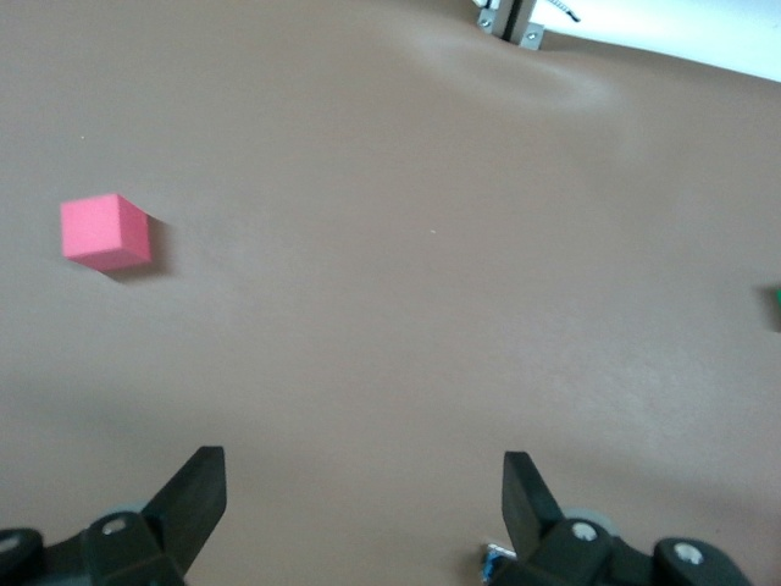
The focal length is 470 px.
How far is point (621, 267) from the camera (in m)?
0.524
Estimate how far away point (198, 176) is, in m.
0.544
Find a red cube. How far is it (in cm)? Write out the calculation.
Position in the image: (104, 228)
Opposite edges: (102, 195), (108, 269)
Span in the image = √((108 − 102)² + (269 − 195)²) = 74 px
Physical span ≈ 8.0 cm
Depth = focal length × physical span ÷ span in the image = 470 × 8.0 ÷ 74 = 50.8 cm
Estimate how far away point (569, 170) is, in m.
0.544
